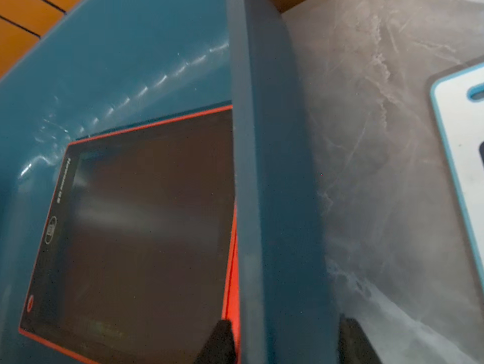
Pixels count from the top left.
Q: How far is it from the fingertips to the tablet seen at x=132, y=291? A rough figure will do. Write numbers in words.
A: Fifteen centimetres
